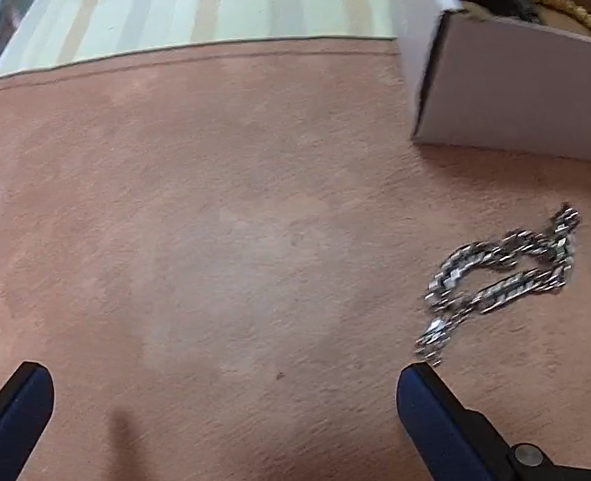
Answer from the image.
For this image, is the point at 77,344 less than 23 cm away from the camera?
yes
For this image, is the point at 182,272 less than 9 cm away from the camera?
no
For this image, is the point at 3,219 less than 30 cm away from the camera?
yes
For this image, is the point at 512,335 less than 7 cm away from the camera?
no
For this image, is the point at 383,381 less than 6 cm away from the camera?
no
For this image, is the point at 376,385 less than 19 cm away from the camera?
yes
